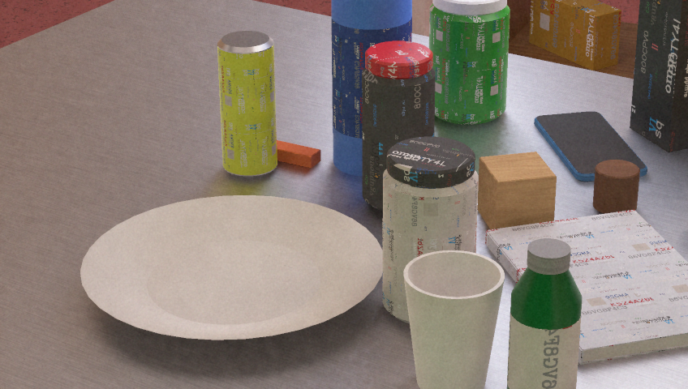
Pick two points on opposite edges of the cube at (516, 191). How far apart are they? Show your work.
Actual size ≈ 6.6 cm
Edge pixels: (513, 154), (520, 224)
Size in the image = sqrt((520 - 513)^2 + (224 - 154)^2) = 70 px
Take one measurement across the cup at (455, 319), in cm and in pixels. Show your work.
Actual size ≈ 6.3 cm
Edge pixels: (409, 319), (496, 319)
Size in the image = 496 - 409 = 87 px
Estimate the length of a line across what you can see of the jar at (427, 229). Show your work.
Actual size ≈ 7.3 cm
Edge pixels: (383, 229), (477, 230)
Size in the image = sqrt((477 - 383)^2 + (230 - 229)^2) = 94 px
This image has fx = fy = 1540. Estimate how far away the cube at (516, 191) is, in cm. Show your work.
Distance from the camera = focal length * actual size / size in the image = 1540 * 6.6 / 70 = 145.2 cm
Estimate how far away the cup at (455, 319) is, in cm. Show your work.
Distance from the camera = focal length * actual size / size in the image = 1540 * 6.3 / 87 = 111.5 cm
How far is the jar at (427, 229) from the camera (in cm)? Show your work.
Distance from the camera = focal length * actual size / size in the image = 1540 * 7.3 / 94 = 119.6 cm
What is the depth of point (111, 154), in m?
1.53
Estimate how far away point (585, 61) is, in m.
2.62
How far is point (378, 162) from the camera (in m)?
1.39
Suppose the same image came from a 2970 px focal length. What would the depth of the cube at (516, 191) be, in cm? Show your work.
Distance from the camera = focal length * actual size / size in the image = 2970 * 6.6 / 70 = 280.0 cm
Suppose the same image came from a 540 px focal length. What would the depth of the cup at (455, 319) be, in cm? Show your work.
Distance from the camera = focal length * actual size / size in the image = 540 * 6.3 / 87 = 39.1 cm
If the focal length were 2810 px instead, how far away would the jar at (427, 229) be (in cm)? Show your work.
Distance from the camera = focal length * actual size / size in the image = 2810 * 7.3 / 94 = 218.2 cm
